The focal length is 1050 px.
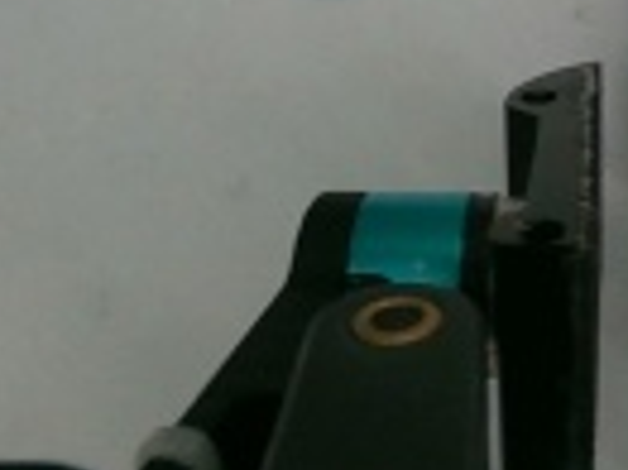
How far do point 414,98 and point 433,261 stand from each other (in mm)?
54

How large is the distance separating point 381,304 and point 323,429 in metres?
0.01

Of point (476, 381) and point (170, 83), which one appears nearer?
point (476, 381)

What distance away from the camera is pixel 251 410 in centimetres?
7.6

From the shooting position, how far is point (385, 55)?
0.439 ft

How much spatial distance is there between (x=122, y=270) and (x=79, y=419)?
0.02 metres

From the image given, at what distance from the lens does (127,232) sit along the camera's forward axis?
143mm

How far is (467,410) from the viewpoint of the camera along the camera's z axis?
62 mm

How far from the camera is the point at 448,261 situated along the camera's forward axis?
0.265ft

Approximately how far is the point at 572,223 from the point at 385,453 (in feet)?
0.07

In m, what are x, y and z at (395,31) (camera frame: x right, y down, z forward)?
(0.010, -0.026, 0.134)

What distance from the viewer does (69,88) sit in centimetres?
14.7

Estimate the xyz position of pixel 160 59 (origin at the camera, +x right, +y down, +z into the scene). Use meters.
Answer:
(-0.019, -0.023, 0.144)

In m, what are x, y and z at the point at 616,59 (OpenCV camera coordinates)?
(0.037, -0.021, 0.124)

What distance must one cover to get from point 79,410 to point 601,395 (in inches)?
2.53

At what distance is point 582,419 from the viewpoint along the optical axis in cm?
7.7

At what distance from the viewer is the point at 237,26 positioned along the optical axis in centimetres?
14.1

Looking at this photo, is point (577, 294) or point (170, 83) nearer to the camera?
point (577, 294)

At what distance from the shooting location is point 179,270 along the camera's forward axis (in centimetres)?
14.0
